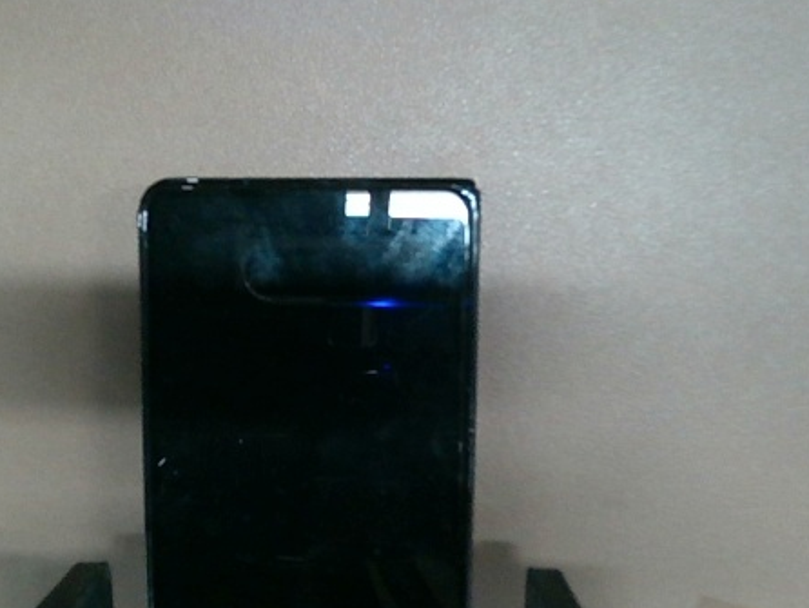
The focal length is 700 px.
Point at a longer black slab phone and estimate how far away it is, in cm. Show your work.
Position in the image: (307, 305)
Endpoints: (146, 468), (470, 468)
Span in pixels = 470 − 146 = 324 px
True span ≈ 6.7 cm
Distance from the camera = focal length × true span ÷ span in pixels = 700 × 6.7 ÷ 324 = 14.5 cm
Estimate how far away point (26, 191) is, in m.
0.157
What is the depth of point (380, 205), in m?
0.138
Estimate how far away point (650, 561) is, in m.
0.163
